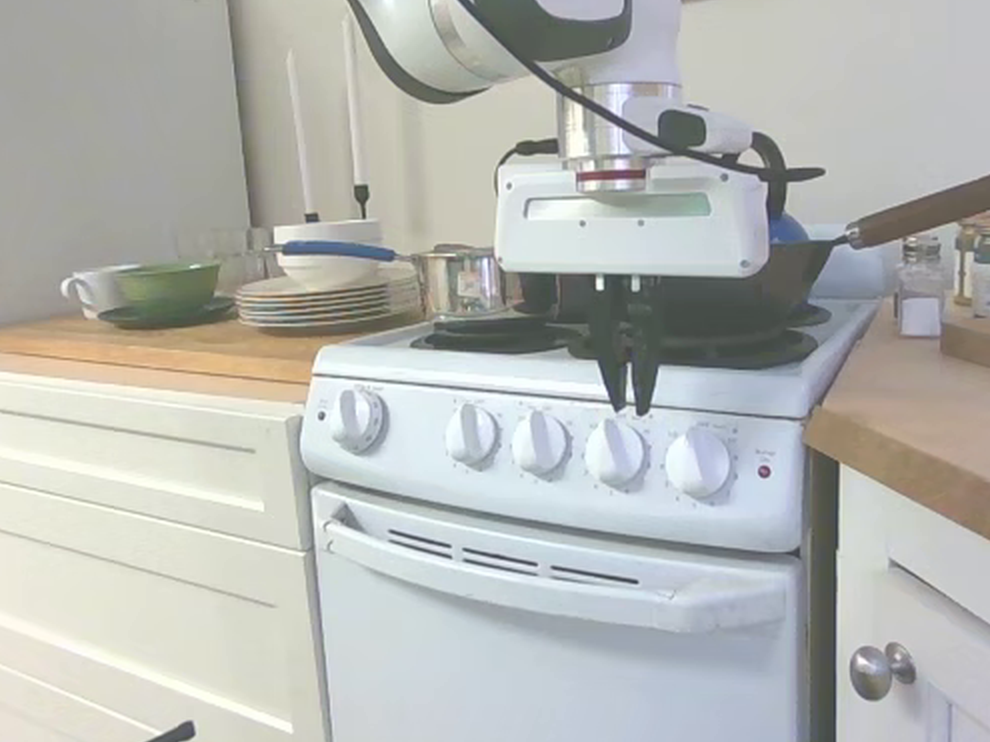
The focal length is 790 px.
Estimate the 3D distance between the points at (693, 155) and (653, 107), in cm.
4.1
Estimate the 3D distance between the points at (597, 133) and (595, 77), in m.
0.035
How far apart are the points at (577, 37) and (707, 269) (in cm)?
16.5
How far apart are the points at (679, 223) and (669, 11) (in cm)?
13.6
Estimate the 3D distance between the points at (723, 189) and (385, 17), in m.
0.243
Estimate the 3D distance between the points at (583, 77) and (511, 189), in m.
0.108
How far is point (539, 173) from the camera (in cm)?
56.5
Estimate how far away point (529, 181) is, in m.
0.569
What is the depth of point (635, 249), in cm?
53.2
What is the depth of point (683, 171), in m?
0.498
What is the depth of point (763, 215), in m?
0.509
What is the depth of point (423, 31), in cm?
48.4
